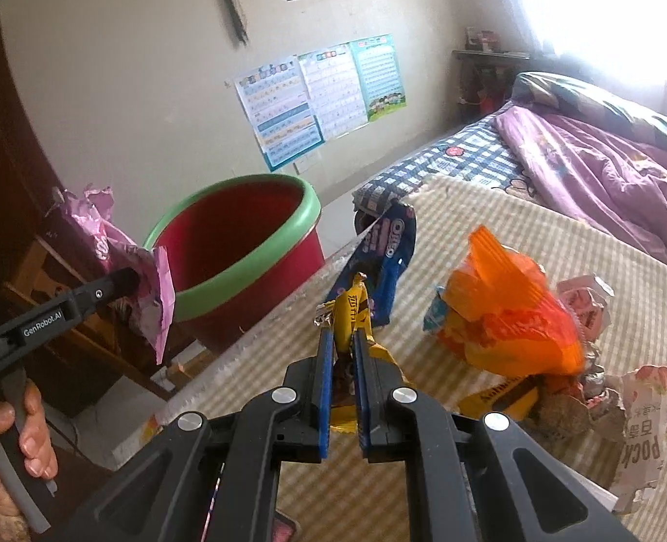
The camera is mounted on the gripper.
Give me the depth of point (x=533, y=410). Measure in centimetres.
13.7 cm from the camera.
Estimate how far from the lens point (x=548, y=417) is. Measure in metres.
It's about 0.127 m away.
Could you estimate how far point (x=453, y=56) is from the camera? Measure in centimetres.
Maybe 195.7 cm.
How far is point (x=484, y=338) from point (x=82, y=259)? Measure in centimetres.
I get 29.1 cm.
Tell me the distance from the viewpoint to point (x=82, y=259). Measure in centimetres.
Roughly 17.5 cm.
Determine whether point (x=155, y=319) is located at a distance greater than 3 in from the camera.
Yes.
